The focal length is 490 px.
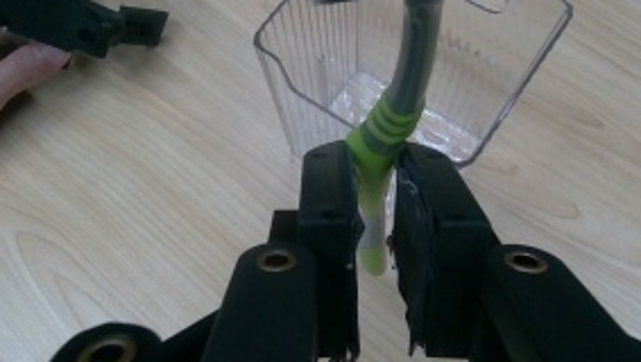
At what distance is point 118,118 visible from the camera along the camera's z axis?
0.33 meters

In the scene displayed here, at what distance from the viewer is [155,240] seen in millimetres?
291

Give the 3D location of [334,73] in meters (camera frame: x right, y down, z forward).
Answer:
(0.009, -0.067, 0.304)

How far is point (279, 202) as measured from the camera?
0.975 feet

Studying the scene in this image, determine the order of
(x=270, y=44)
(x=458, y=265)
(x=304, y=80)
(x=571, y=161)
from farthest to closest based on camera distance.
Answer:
1. (x=571, y=161)
2. (x=304, y=80)
3. (x=270, y=44)
4. (x=458, y=265)

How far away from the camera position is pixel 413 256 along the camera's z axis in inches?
3.49

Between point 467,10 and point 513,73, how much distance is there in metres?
0.04

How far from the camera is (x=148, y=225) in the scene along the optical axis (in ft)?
0.97

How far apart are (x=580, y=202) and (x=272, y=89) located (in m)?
0.19

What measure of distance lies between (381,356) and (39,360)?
18.3 centimetres

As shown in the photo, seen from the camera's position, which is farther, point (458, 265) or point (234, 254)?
point (234, 254)

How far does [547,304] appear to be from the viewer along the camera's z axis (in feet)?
0.21

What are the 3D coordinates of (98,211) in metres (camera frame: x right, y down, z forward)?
(-0.135, 0.018, 0.300)

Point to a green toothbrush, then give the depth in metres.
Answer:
(406, 73), 0.086 metres

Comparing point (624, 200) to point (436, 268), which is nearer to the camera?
point (436, 268)

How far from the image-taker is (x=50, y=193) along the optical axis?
0.31 metres

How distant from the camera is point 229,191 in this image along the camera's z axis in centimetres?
30.2

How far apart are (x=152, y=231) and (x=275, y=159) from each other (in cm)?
8.5
